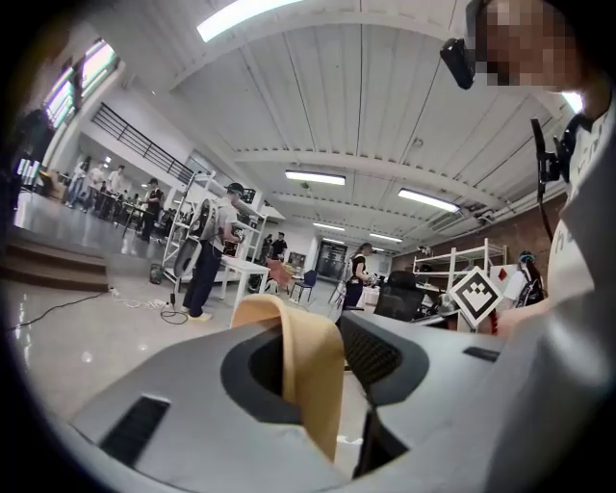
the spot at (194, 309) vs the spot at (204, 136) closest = The spot at (194, 309).
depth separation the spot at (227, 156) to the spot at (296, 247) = 246 cm.
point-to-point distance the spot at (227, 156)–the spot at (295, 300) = 352 cm.
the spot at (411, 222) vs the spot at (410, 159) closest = The spot at (410, 159).
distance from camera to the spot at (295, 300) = 318 cm.
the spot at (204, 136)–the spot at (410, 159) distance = 358 cm.
